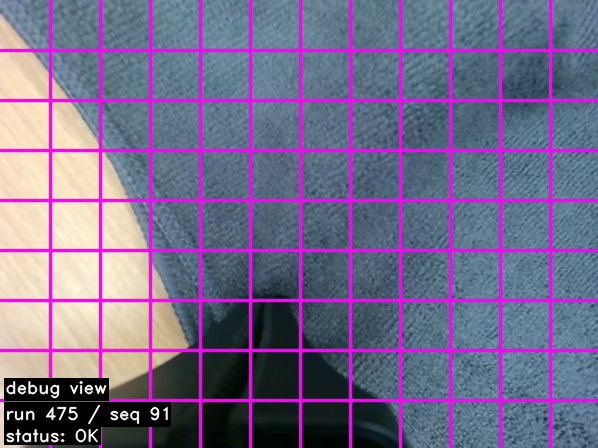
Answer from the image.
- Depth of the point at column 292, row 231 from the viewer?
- about 130 mm
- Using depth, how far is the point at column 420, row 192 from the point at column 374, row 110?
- about 36 mm
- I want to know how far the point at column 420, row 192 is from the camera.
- about 142 mm
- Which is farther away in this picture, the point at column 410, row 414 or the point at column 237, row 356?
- the point at column 410, row 414
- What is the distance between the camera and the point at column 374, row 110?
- about 132 mm
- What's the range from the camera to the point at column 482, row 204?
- about 143 mm
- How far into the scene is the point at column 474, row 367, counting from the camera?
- about 136 mm
